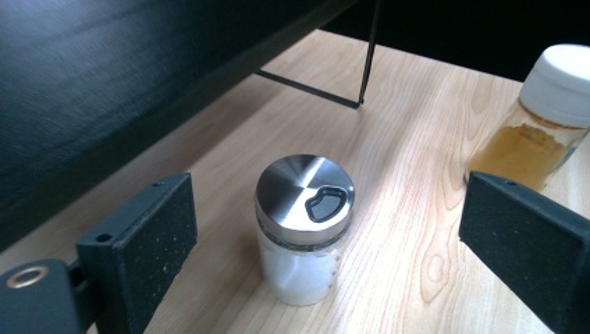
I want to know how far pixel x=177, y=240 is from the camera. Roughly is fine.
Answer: roughly 3in
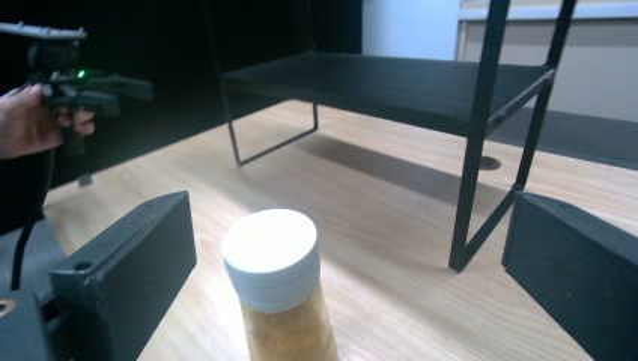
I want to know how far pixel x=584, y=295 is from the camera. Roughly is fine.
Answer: roughly 3in
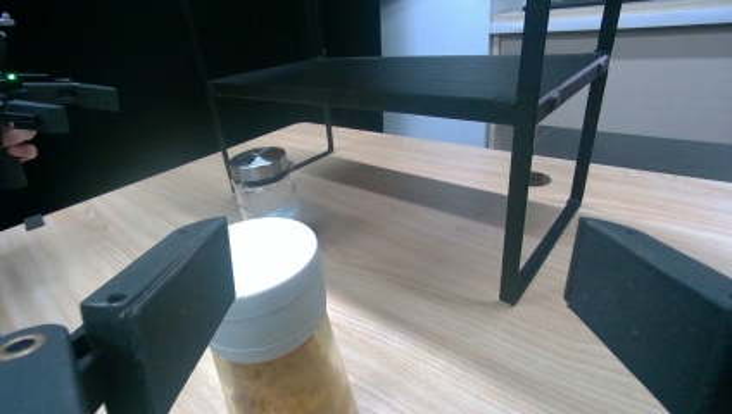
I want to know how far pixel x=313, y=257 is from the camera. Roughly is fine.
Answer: roughly 7in
